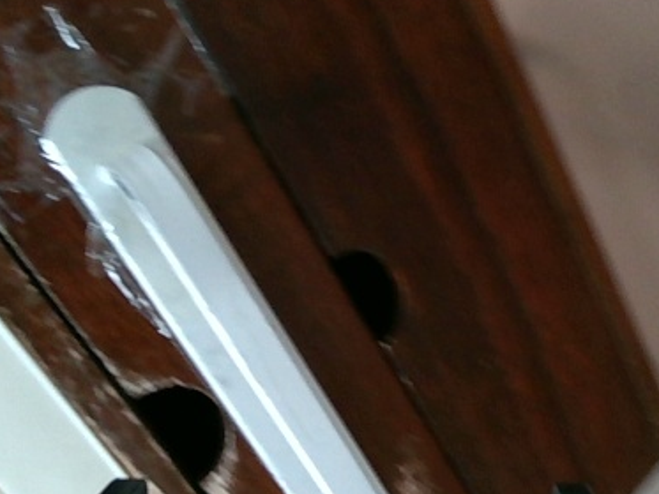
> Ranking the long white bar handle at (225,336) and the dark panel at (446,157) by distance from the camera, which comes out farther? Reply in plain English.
Seen from the camera, of the long white bar handle at (225,336) and the dark panel at (446,157) the further one is the dark panel.
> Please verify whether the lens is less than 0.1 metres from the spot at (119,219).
No
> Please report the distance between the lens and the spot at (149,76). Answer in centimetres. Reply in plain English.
The range from the camera to the spot at (149,76) is 22.4 centimetres.
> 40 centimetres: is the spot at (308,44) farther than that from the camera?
No
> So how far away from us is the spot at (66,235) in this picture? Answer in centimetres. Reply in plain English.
The distance between the lens and the spot at (66,235) is 21.4 centimetres.
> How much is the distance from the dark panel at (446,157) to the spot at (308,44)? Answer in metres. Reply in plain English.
The Euclidean distance from the dark panel at (446,157) to the spot at (308,44) measures 0.075 metres.
